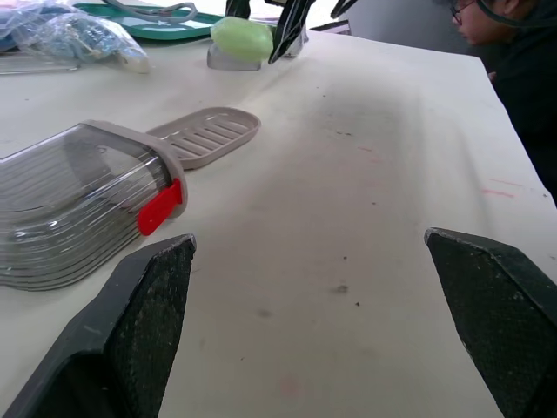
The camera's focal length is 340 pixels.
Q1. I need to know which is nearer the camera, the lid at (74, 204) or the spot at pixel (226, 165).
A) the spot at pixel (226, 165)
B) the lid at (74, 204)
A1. B)

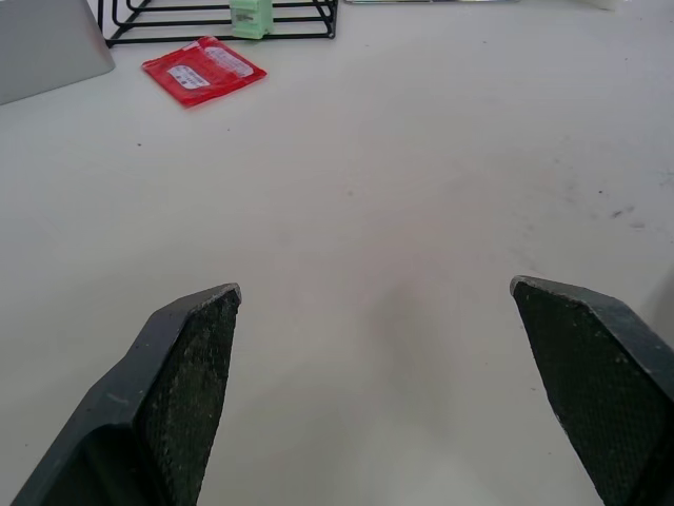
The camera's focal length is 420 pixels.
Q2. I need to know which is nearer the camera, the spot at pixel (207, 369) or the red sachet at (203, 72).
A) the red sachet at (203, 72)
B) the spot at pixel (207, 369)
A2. B)

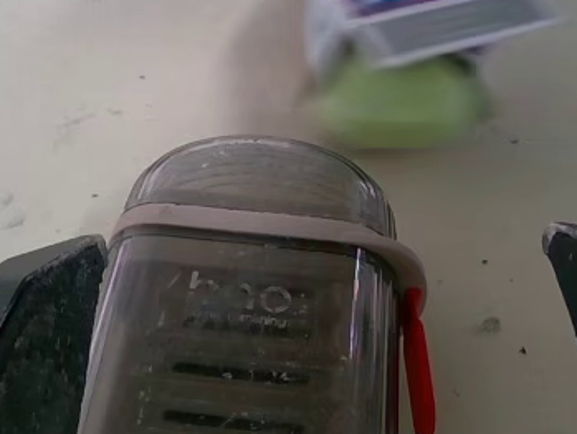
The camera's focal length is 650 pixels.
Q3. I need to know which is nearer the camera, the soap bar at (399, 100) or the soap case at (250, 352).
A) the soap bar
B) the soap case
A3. B)

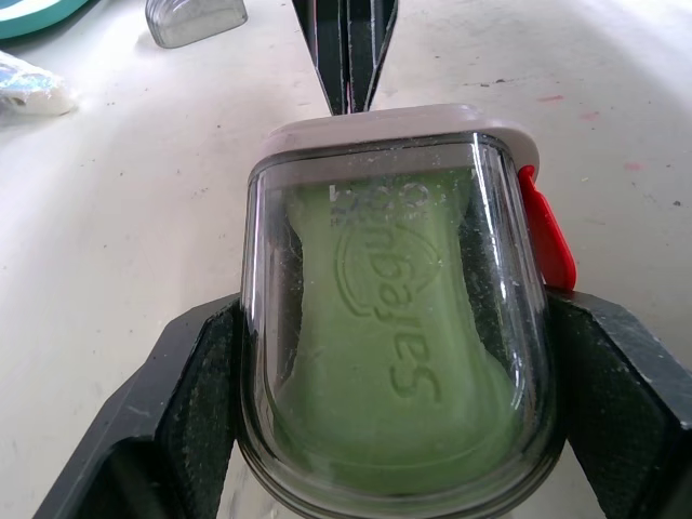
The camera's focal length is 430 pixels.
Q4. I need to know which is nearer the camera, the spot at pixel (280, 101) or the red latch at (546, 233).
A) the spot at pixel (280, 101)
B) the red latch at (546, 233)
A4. B)

